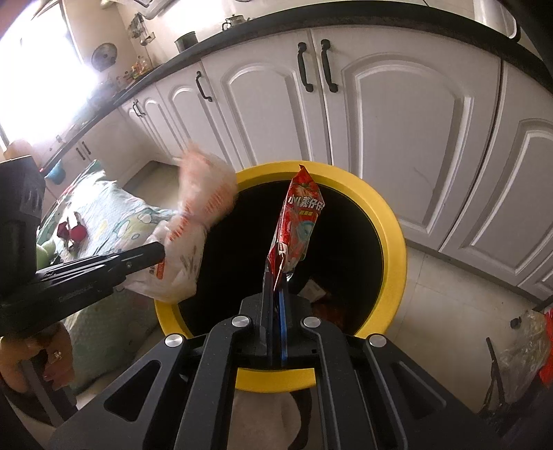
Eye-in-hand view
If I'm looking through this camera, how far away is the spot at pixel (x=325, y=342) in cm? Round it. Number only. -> 7
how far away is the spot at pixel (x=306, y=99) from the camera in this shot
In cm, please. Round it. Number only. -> 46
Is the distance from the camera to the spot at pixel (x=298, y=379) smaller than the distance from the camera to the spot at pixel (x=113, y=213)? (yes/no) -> Yes.
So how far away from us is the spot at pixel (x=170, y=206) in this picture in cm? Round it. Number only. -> 122
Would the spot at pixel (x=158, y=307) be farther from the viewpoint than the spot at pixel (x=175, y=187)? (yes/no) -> No.
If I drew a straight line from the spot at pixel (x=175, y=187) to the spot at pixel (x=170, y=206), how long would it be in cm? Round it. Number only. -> 18
